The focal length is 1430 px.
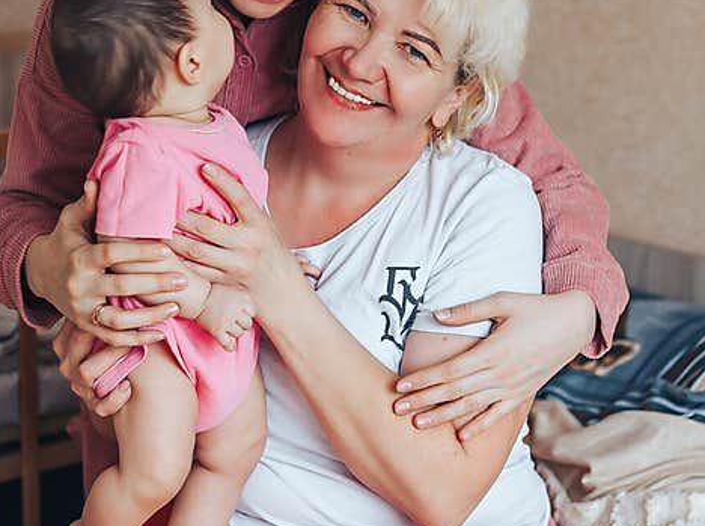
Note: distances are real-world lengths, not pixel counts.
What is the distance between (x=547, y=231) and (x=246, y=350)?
1.44 feet

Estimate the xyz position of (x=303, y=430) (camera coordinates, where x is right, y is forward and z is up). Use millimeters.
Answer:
(-56, 1669, -192)

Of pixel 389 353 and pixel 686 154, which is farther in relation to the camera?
pixel 686 154

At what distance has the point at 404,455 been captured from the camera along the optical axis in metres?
1.56

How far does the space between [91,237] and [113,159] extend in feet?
0.45

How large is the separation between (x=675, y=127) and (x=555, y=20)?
0.34 m

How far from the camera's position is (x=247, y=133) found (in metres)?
1.83

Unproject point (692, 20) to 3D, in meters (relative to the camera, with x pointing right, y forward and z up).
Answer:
(0.61, 2.52, 0.43)

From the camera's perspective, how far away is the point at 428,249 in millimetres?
1646

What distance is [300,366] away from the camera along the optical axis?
154 cm

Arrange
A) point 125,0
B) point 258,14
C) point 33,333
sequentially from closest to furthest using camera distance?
point 125,0
point 258,14
point 33,333

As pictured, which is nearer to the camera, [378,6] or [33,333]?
[378,6]

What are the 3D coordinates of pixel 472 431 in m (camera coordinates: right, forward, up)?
(0.13, 1.59, -0.19)

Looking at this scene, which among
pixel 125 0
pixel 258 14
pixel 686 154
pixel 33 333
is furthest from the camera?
pixel 686 154

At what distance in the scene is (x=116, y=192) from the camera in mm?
1473

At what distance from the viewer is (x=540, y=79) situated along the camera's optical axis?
283cm

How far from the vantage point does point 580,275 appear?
171cm

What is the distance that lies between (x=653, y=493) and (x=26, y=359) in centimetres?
95

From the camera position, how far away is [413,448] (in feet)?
5.11

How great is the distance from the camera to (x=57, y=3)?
1.45 meters

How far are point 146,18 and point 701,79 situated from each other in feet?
4.56

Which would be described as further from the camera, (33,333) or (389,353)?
(33,333)

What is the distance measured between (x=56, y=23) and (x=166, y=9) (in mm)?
118
